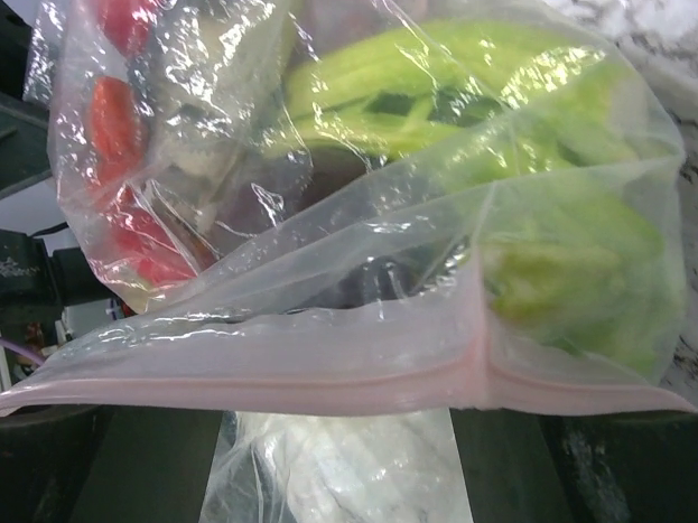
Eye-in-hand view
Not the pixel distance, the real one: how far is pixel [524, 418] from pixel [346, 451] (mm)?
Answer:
186 mm
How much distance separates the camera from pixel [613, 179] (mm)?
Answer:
113 mm
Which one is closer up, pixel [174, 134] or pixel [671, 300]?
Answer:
pixel [671, 300]
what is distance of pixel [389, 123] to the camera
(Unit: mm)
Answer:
146 mm
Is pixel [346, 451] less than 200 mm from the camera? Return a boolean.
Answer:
false
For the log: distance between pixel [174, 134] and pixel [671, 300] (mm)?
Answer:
184 mm
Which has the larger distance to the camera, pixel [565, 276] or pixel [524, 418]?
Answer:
pixel [565, 276]
